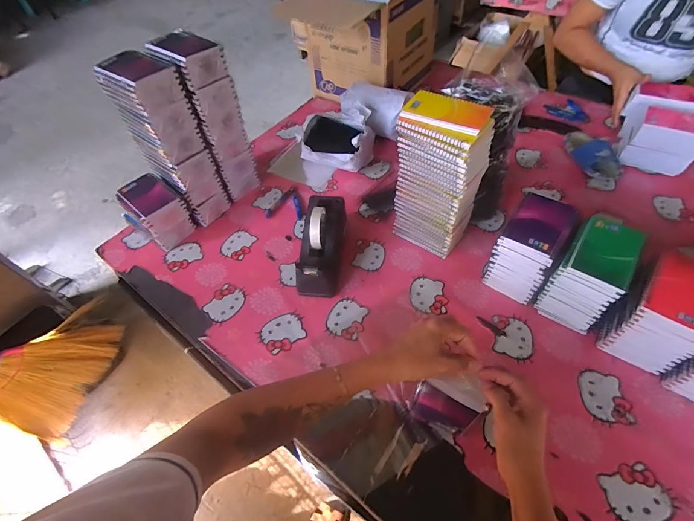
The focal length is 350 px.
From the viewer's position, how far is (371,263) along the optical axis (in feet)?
2.446

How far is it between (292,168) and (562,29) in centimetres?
89.9

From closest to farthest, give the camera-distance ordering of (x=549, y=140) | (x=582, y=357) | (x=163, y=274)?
(x=582, y=357) → (x=163, y=274) → (x=549, y=140)

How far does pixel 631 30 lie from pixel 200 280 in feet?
4.193

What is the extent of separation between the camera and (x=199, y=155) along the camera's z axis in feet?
2.488

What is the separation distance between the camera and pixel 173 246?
2.666 ft

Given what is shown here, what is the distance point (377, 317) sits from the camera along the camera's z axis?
0.670 m

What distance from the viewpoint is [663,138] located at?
0.804 m

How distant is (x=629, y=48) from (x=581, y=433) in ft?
3.399

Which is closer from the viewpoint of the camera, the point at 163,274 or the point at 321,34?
the point at 163,274

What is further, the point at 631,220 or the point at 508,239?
the point at 631,220

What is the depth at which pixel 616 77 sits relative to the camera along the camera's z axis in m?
0.934

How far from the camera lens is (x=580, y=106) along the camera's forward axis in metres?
1.039

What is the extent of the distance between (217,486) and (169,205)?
1134mm

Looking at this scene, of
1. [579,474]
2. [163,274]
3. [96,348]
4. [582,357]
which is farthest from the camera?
[96,348]

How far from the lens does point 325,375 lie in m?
0.411

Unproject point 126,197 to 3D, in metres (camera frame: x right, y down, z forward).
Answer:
(-0.489, -0.139, 0.767)

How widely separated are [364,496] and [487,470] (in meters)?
0.184

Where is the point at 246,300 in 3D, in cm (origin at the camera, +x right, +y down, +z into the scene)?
(-20.8, 8.1, 71.3)

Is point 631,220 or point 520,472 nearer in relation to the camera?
point 520,472

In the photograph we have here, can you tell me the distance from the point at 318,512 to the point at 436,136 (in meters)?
1.290

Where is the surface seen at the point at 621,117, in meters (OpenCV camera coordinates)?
(0.745, -0.389, 0.941)

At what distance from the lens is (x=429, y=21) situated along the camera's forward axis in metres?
1.046
